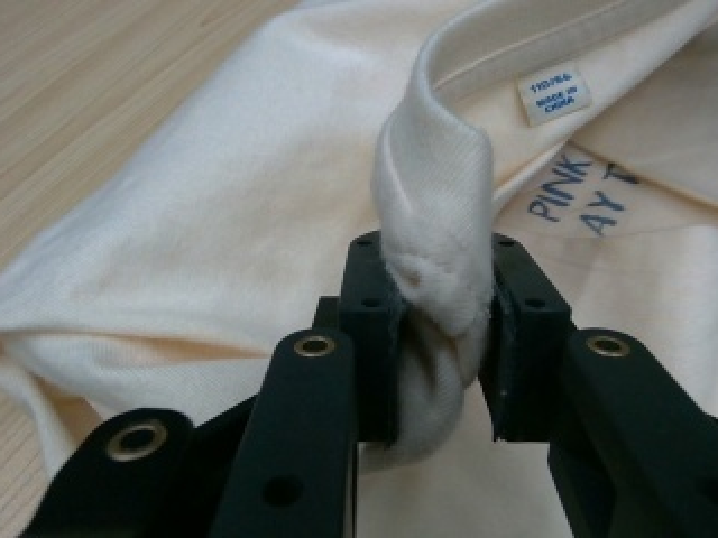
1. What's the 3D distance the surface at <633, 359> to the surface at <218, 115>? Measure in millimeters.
109
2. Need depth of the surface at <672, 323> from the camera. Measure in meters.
0.116
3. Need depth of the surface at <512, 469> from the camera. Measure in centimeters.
10.2
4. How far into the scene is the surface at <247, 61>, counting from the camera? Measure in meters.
0.134
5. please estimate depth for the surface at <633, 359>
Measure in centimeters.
6.7
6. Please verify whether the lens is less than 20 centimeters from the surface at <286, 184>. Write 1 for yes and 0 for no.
1
